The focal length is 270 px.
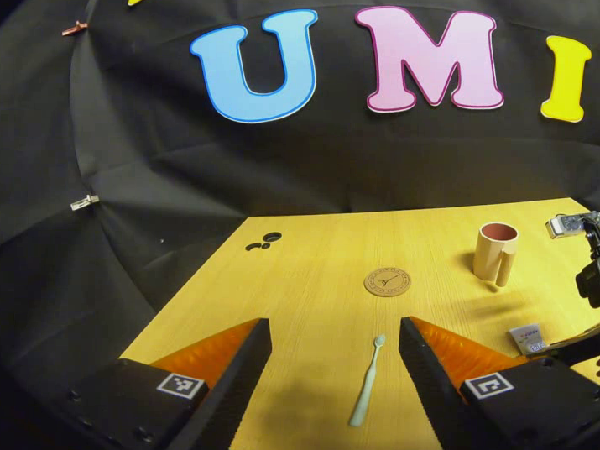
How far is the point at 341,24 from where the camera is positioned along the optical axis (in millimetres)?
449

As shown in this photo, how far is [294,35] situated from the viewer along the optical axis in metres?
0.481

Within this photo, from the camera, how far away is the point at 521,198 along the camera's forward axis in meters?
0.603

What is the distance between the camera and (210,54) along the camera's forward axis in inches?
21.10

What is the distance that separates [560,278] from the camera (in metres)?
0.332

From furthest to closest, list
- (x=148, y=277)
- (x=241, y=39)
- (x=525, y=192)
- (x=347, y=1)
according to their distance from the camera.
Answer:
(x=148, y=277) > (x=525, y=192) > (x=241, y=39) > (x=347, y=1)

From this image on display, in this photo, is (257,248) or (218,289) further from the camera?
(257,248)

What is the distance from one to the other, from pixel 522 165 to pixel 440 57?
41.8 centimetres

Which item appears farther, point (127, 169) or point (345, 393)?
point (127, 169)

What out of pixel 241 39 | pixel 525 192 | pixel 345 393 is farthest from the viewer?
pixel 525 192

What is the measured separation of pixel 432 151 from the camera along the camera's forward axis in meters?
0.600

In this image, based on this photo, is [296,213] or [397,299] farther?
[296,213]

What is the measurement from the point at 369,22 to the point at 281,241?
652 millimetres

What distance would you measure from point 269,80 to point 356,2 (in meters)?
0.309

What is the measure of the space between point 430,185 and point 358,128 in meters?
0.270

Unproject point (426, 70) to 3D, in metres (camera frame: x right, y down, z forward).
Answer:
(0.281, -0.402, 0.472)

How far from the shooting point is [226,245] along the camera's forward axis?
708 mm

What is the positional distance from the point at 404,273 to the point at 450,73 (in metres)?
0.531

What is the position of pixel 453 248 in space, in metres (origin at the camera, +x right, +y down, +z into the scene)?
(0.339, 0.067, 0.529)

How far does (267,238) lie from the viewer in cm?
71.6

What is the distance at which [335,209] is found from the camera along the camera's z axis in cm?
78.3

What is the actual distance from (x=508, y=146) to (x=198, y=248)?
995 millimetres

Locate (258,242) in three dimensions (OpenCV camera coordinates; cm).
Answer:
(-11.1, 5.2, 70.4)
